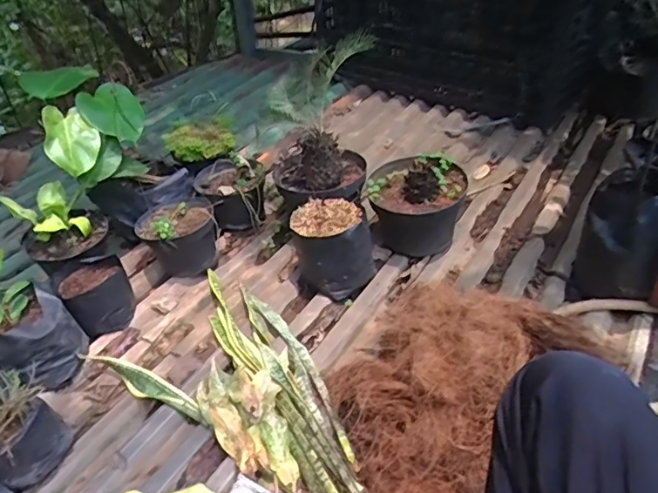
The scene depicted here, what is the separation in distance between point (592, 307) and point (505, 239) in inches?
10.95

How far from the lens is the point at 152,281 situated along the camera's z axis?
1.230 meters

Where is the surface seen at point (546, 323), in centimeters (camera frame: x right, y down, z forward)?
(32.4, 11.5, 80.1)

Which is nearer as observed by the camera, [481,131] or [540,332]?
[540,332]

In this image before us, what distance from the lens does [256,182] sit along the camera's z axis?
4.156 ft

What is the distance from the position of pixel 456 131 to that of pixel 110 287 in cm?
117.3

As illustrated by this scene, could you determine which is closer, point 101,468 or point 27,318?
point 101,468

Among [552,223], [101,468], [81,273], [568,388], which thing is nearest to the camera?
[568,388]

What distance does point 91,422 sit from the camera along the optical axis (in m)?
0.956

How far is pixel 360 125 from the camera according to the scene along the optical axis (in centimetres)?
165.1

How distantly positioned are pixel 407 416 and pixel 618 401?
359mm

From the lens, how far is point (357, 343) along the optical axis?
100.9cm

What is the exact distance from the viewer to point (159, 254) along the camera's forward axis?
116.7cm

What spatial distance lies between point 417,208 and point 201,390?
1.838 feet

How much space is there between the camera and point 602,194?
3.158ft

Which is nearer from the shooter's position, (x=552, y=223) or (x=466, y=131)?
(x=552, y=223)

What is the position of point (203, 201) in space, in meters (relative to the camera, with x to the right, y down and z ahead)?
(-0.282, -0.101, 1.213)

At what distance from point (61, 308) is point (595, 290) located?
985 millimetres

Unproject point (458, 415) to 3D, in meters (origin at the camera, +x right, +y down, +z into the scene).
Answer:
(0.169, 0.221, 0.699)

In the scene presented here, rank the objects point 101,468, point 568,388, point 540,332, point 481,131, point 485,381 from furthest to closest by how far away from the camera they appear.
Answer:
1. point 481,131
2. point 101,468
3. point 540,332
4. point 485,381
5. point 568,388

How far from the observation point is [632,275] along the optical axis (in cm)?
93.4

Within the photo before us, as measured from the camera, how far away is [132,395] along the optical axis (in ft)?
3.094

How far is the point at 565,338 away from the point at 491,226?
1.646 ft
